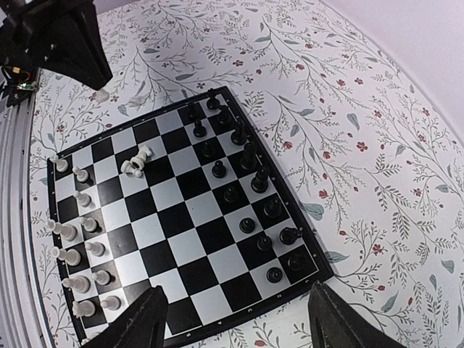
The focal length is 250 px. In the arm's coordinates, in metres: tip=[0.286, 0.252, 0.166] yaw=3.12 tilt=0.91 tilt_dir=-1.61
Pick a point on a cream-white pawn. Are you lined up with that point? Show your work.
Cream-white pawn: at (68, 232)
Spot straight below the gripper: (233, 293)
Offset right in the picture ≈ -0.185 m
Offset up in the picture ≈ 0.052 m
Picture right, in the arm's axes = (cos(yaw), sin(yaw)) = (cos(3.12), sin(3.12)) = (-1.000, 0.022)
Picture up, in the arm's axes = (-sin(yaw), cos(yaw)) = (-0.022, -1.000)
Move = offset right * picture right + offset up * picture up = -0.185 * (-1.000, 0.022) + 0.052 * (-0.022, -1.000) = (0.184, -0.056) m
Goal = tip + move = (0.286, 0.252) + (0.184, -0.056) = (0.470, 0.196) m
Distance to move = sqrt(0.184^2 + (-0.056)^2) = 0.192 m
Lined up (within 0.02 m)? 0.192 >= 0.02, so no
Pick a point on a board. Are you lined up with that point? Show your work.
Board: at (170, 233)
Spot straight below the gripper: (233, 293)
Offset right in the picture ≈ -0.064 m
Offset up in the picture ≈ 0.060 m
Picture right, in the arm's axes = (cos(yaw), sin(yaw)) = (cos(3.12), sin(3.12)) = (-1.000, 0.022)
Picture up, in the arm's axes = (-sin(yaw), cos(yaw)) = (-0.022, -1.000)
Move = offset right * picture right + offset up * picture up = -0.064 * (-1.000, 0.022) + 0.060 * (-0.022, -1.000) = (0.063, -0.061) m
Goal = tip + move = (0.286, 0.252) + (0.063, -0.061) = (0.349, 0.191) m
Distance to move = sqrt(0.063^2 + (-0.061)^2) = 0.088 m
Lined up (within 0.02 m)? 0.088 >= 0.02, so no
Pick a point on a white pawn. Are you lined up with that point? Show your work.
White pawn: at (96, 248)
Spot straight below the gripper: (233, 293)
Offset right in the picture ≈ -0.144 m
Offset up in the picture ≈ 0.038 m
Picture right, in the arm's axes = (cos(yaw), sin(yaw)) = (cos(3.12), sin(3.12)) = (-1.000, 0.022)
Picture up, in the arm's axes = (-sin(yaw), cos(yaw)) = (-0.022, -1.000)
Move = offset right * picture right + offset up * picture up = -0.144 * (-1.000, 0.022) + 0.038 * (-0.022, -1.000) = (0.143, -0.041) m
Goal = tip + move = (0.286, 0.252) + (0.143, -0.041) = (0.429, 0.211) m
Distance to move = sqrt(0.143^2 + (-0.041)^2) = 0.149 m
Lined up (within 0.02 m)? 0.149 >= 0.02, so no
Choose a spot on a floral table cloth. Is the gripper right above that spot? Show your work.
Floral table cloth: at (371, 159)
Spot straight below the gripper: (233, 293)
Offset right in the picture ≈ 0.193 m
Offset up in the picture ≈ 0.154 m
Picture right, in the arm's axes = (cos(yaw), sin(yaw)) = (cos(3.12), sin(3.12)) = (-1.000, 0.022)
Picture up, in the arm's axes = (-sin(yaw), cos(yaw)) = (-0.022, -1.000)
Move = offset right * picture right + offset up * picture up = 0.193 * (-1.000, 0.022) + 0.154 * (-0.022, -1.000) = (-0.196, -0.150) m
Goal = tip + move = (0.286, 0.252) + (-0.196, -0.150) = (0.090, 0.102) m
Distance to move = sqrt((-0.196)^2 + (-0.150)^2) = 0.247 m
Lined up (within 0.02 m)? 0.247 >= 0.02, so no
